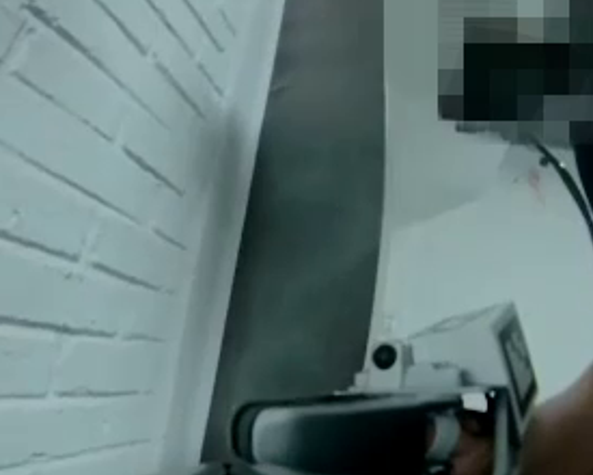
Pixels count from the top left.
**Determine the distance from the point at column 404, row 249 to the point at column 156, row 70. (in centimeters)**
306.1 centimeters

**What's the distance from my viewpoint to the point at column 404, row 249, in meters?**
3.158 meters

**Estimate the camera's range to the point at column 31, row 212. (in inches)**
7.8 inches

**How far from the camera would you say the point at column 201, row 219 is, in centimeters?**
42.1 centimeters

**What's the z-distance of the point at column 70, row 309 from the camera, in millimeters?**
229 millimeters

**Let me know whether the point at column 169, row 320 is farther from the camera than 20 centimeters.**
yes

